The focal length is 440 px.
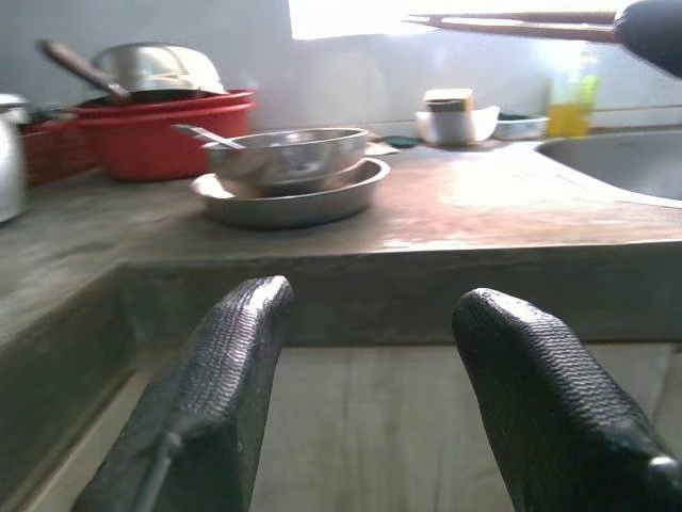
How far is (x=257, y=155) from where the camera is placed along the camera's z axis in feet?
1.093

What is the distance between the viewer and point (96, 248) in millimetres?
352

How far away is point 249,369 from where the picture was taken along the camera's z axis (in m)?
0.066

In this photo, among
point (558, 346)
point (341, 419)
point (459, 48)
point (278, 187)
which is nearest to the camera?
point (558, 346)

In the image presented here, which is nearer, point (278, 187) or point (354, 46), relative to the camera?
point (278, 187)

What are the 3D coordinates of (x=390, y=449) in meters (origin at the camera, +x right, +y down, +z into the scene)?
(0.042, 0.186, 0.406)

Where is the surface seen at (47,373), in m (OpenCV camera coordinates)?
(-0.174, 0.071, 0.250)

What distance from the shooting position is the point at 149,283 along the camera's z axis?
1.051ft

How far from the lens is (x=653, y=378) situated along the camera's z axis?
35.0 cm

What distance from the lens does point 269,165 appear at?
13.31 inches

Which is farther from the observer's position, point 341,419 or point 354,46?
point 354,46

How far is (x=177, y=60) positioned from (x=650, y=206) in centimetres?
60.1

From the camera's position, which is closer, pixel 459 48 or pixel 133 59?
pixel 133 59

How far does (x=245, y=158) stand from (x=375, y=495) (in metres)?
0.350

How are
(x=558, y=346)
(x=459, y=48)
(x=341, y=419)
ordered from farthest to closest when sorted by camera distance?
(x=459, y=48) > (x=341, y=419) > (x=558, y=346)

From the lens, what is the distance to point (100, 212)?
0.461m

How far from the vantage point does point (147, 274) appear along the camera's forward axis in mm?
318

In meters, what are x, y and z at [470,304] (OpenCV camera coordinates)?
(0.028, 0.012, 0.096)

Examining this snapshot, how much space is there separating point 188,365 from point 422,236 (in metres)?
0.277

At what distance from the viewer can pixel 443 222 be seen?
0.354 metres

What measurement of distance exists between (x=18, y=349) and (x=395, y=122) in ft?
2.331

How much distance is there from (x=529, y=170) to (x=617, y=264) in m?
0.253

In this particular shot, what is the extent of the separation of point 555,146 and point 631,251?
0.499 m
